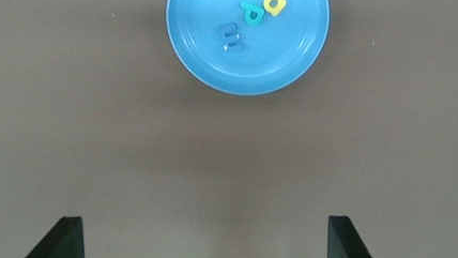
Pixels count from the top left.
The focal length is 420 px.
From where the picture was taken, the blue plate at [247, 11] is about 20.1 inches away.
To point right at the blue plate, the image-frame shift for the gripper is up.
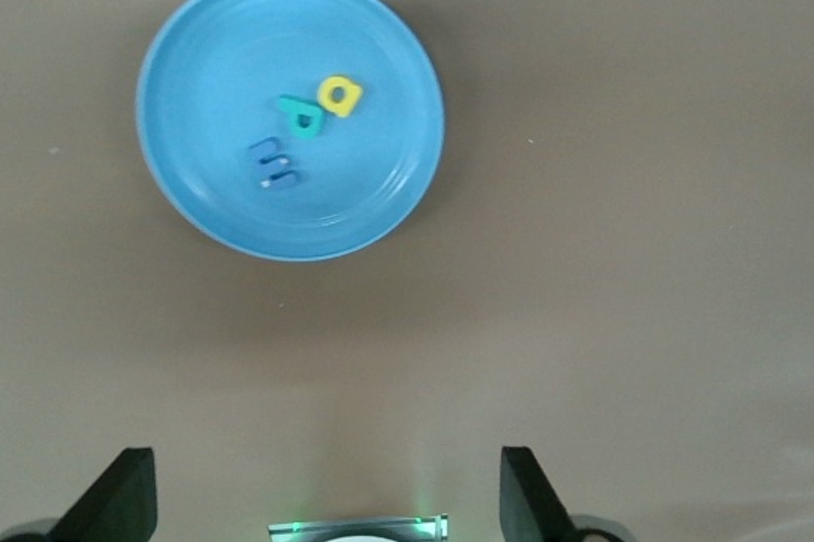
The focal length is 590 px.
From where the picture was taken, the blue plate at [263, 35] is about 14.5 inches away.
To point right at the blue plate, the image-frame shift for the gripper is up.
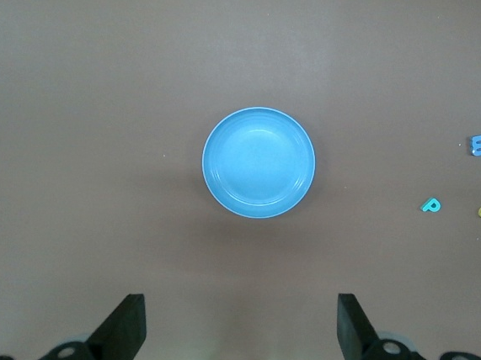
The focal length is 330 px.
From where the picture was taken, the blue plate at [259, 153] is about 23.0 inches away.
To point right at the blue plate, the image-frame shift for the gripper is up.
